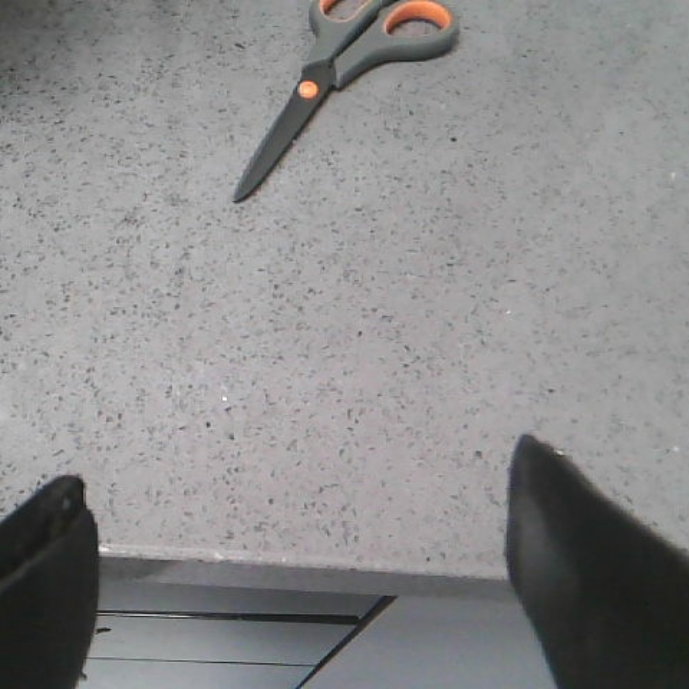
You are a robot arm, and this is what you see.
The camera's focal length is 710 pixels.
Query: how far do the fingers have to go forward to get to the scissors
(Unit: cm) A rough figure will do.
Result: 32
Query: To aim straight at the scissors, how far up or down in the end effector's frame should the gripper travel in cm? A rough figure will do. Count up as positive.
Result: +8
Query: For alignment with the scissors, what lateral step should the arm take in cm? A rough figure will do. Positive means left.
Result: -3
